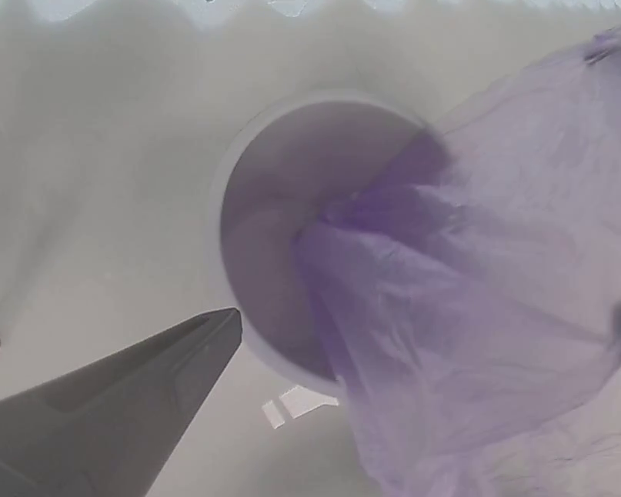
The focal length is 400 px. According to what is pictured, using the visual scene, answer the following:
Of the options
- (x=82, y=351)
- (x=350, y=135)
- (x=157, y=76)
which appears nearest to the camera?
(x=350, y=135)

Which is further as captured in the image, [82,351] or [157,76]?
[157,76]

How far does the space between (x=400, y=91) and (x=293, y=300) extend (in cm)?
38.3

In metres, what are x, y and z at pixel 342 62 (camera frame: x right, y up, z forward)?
(0.042, 0.295, 0.596)

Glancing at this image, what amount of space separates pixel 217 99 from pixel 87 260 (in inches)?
10.12

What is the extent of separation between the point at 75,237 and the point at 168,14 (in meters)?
0.332

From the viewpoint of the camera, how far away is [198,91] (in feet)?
1.683

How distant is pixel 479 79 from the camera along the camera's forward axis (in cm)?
69.6

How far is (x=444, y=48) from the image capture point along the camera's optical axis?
678 mm

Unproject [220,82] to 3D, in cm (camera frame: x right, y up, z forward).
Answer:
(-13.3, 21.9, 52.5)

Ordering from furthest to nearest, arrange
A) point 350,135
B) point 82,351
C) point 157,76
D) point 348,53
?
point 348,53 > point 157,76 > point 82,351 > point 350,135

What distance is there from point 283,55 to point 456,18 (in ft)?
1.430

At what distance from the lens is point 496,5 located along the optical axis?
0.782 m

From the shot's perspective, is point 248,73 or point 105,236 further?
point 248,73

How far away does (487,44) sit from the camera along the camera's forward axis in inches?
28.63

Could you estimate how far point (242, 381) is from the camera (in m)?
0.469

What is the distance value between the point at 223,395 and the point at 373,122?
33.6 centimetres

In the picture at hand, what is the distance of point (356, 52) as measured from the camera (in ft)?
2.000

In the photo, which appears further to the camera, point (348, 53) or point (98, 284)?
point (348, 53)

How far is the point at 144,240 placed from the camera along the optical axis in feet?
1.521

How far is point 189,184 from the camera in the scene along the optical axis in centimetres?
49.1

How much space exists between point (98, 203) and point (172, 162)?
9.9 centimetres

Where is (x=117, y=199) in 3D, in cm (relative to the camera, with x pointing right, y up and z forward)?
(-22.5, 4.5, 46.0)
